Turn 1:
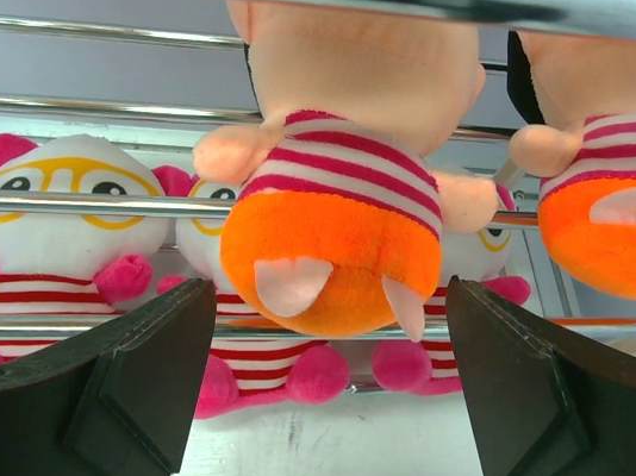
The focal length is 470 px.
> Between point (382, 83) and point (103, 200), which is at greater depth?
Point (103, 200).
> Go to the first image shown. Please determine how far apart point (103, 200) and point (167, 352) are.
Around 126 millimetres.
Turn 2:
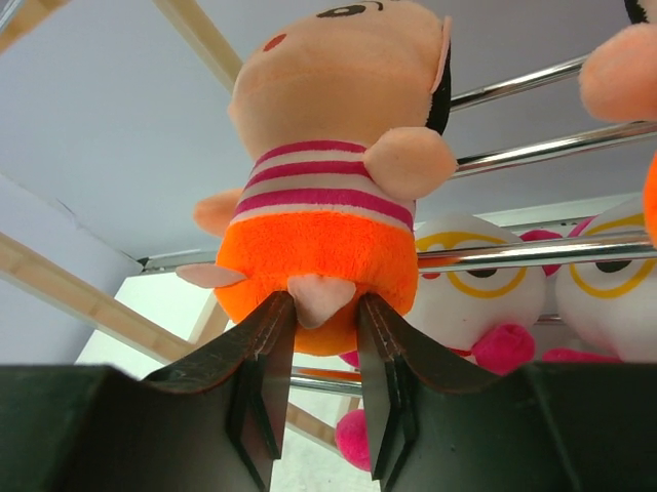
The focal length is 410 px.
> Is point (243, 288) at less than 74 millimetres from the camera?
No.
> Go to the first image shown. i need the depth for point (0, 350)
Around 284 millimetres.
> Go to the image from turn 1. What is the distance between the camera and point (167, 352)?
Around 111 millimetres.
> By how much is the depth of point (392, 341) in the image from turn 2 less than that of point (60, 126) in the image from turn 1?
358 millimetres.
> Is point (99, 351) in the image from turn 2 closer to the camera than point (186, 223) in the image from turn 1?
No.
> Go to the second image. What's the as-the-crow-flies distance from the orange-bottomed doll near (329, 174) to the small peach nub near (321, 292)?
Around 43 millimetres.
